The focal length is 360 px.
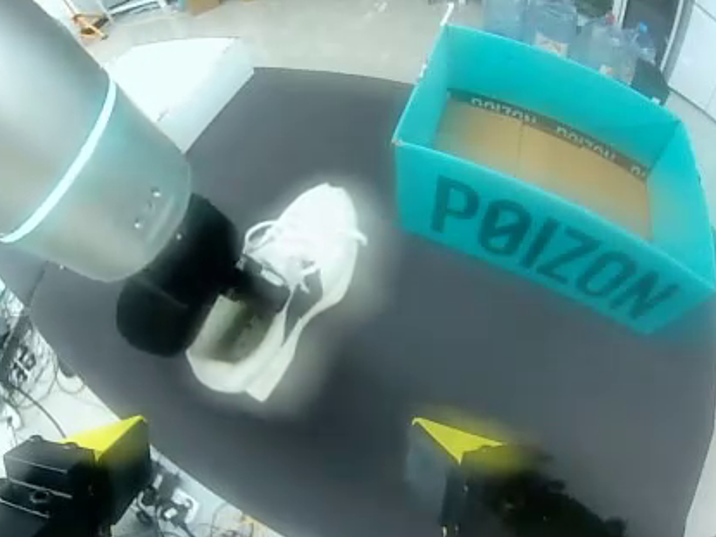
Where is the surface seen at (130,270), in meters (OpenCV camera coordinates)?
(-0.119, -0.001, 0.165)

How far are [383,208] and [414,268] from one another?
0.321 feet

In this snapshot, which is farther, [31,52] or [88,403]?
[88,403]

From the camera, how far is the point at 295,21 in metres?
2.239

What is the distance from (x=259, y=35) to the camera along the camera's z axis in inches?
87.12

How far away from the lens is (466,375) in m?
0.395

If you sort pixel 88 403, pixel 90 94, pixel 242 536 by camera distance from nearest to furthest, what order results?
pixel 90 94
pixel 242 536
pixel 88 403

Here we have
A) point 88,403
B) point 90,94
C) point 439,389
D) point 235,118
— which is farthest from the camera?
point 88,403

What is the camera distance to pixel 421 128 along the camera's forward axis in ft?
1.431

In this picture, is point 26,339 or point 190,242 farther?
point 26,339

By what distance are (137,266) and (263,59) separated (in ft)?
7.789

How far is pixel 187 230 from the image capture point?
204 mm

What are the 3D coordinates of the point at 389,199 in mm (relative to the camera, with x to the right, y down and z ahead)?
(45, -96, 503)

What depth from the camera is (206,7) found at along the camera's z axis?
2.579 meters

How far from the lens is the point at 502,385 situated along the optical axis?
1.265ft

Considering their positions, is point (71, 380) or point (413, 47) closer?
point (71, 380)

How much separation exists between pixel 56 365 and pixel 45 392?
15.5 cm

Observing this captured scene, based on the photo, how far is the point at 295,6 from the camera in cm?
236.8

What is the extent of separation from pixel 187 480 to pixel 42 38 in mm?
1189

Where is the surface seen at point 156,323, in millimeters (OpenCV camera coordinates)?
(-142, 39, 228)

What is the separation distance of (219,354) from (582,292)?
1.422 feet

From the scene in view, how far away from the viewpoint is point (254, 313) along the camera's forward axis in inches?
14.84

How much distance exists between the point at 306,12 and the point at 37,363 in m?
2.931
